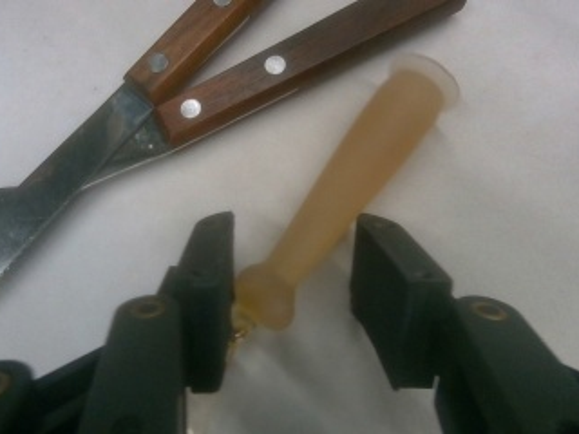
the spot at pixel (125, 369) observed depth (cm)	5.2
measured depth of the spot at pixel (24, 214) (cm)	10.3
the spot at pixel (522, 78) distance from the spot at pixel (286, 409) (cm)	11.9
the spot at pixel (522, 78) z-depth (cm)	12.4
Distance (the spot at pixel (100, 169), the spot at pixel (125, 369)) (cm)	7.1
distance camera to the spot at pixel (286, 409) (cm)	10.5
